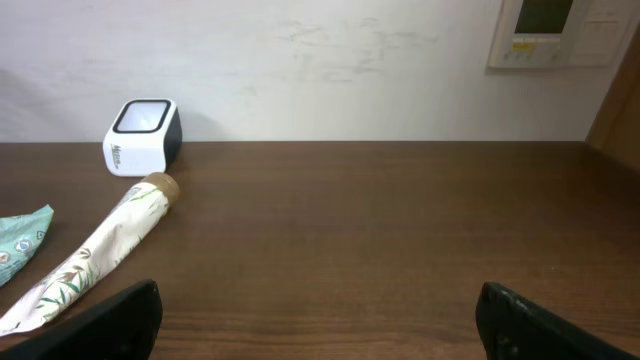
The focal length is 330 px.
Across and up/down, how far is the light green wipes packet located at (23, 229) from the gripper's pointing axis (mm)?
Move the gripper 306 millimeters left and 115 millimeters down.
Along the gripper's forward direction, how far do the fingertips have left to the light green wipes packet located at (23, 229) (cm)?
About 20.8 centimeters, forward only.
